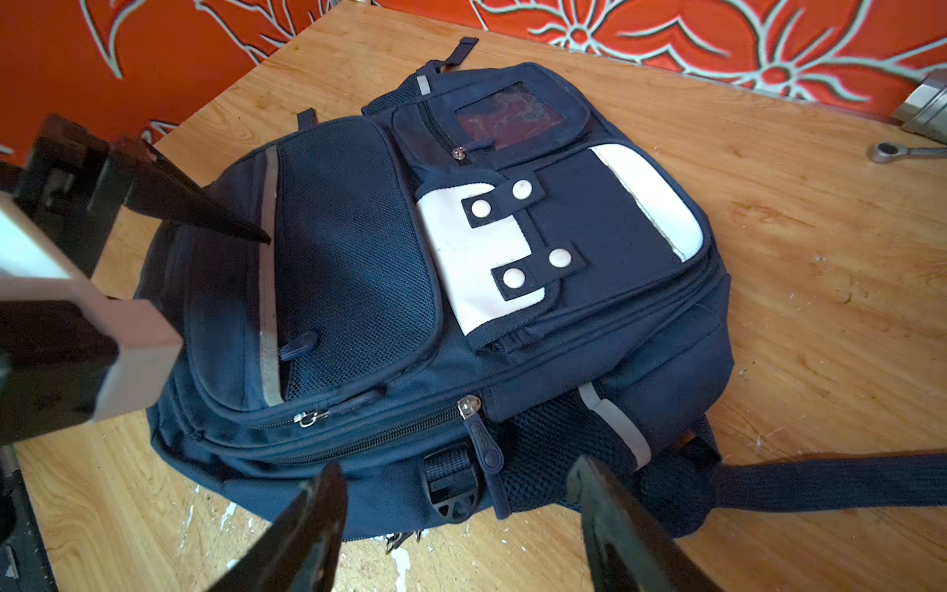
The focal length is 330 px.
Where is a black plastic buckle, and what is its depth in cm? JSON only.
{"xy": [454, 487], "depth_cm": 17.6}
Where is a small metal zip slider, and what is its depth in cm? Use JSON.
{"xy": [306, 418], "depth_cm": 17.9}
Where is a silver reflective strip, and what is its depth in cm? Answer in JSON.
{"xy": [268, 286], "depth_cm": 21.9}
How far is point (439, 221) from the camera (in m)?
0.233
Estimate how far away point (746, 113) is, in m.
0.345
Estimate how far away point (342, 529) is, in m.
0.090
